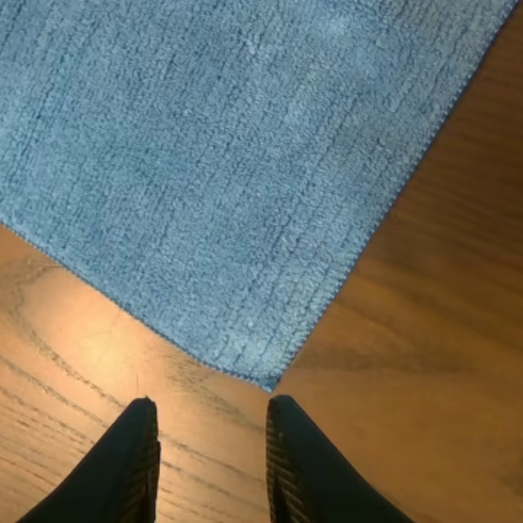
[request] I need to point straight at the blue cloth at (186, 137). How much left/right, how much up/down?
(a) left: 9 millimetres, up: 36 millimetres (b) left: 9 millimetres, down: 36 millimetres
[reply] a
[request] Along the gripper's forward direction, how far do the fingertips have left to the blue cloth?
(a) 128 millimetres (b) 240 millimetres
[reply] a
